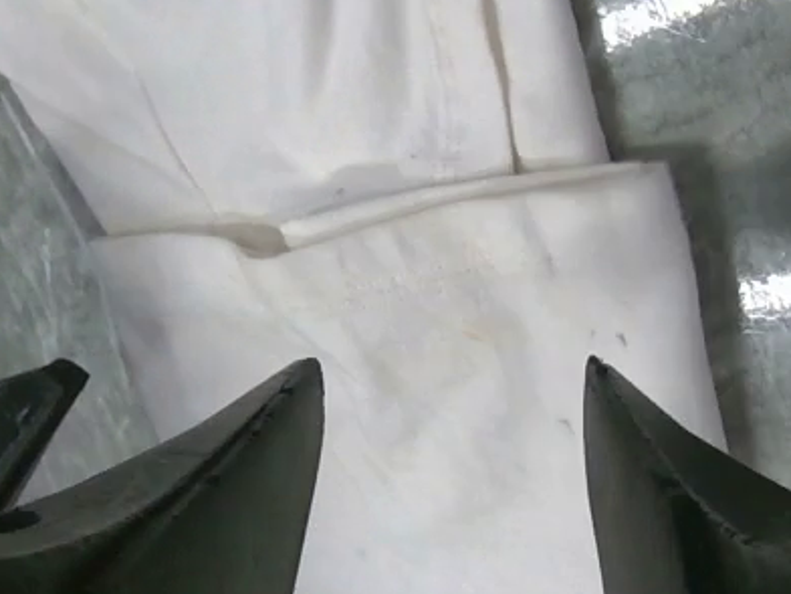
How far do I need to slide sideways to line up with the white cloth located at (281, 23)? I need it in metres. Left 0.050 m
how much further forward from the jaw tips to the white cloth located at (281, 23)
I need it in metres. 0.111 m
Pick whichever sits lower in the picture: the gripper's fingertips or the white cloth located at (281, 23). The gripper's fingertips
